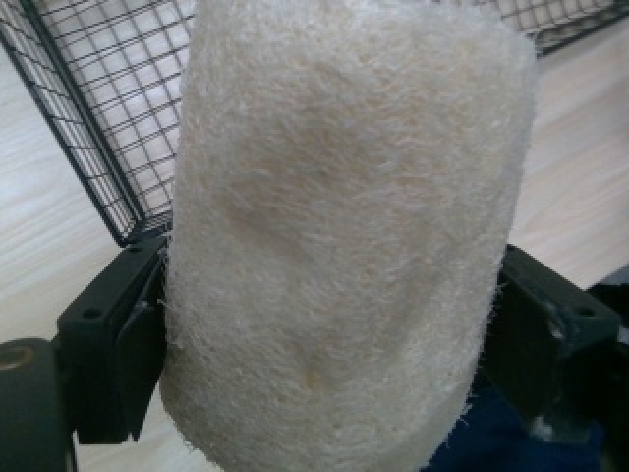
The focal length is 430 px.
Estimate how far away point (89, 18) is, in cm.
22.8
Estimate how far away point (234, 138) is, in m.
0.059
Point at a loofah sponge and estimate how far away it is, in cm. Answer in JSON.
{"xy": [356, 99], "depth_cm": 5.3}
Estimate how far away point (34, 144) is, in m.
0.232
